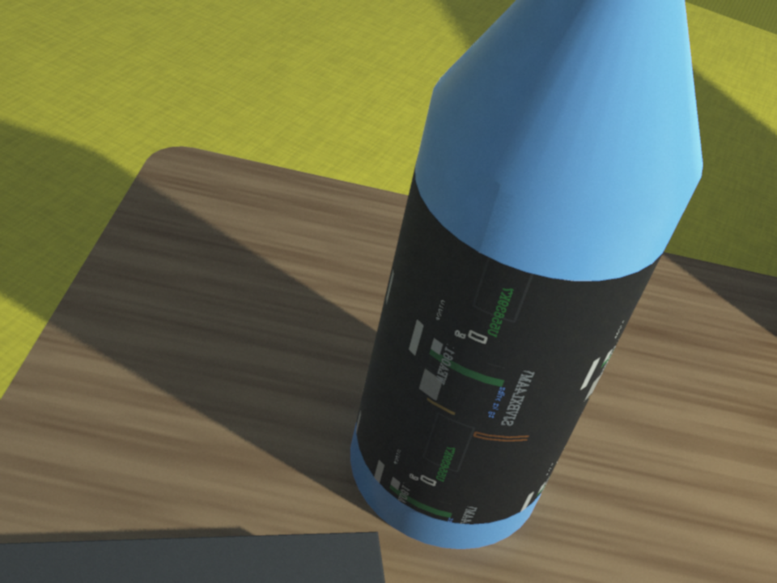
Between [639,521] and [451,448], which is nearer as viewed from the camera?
[451,448]

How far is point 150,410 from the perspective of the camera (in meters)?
0.308

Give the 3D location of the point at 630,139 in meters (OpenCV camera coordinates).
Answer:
(0.052, -0.033, 0.190)

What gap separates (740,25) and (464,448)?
0.507 m

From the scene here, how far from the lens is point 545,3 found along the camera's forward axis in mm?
189

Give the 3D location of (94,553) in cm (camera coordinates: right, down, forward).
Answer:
(-7.6, 6.7, 22.7)

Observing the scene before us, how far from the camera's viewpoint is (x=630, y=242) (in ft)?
0.663

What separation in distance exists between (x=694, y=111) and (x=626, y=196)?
2.8 centimetres

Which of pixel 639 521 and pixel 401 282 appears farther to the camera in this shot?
pixel 639 521

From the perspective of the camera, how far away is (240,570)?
0.757ft

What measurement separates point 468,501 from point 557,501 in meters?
0.053

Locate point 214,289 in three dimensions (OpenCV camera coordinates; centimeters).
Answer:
(-7.0, -0.1, 35.5)

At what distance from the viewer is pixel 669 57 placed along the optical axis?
0.618 ft

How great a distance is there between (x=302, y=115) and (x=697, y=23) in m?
0.329

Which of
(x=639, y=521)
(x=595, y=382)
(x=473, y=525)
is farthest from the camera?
(x=639, y=521)

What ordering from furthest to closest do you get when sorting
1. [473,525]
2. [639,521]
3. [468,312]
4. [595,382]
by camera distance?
[639,521] → [473,525] → [595,382] → [468,312]

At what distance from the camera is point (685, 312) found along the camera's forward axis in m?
0.394

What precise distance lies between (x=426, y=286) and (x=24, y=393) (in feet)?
0.523

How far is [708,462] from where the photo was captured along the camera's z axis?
333mm

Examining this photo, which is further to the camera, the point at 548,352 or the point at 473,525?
the point at 473,525

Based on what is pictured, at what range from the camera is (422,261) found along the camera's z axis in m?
0.225

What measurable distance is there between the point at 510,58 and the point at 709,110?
38.6cm

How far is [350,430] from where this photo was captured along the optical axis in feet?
1.037
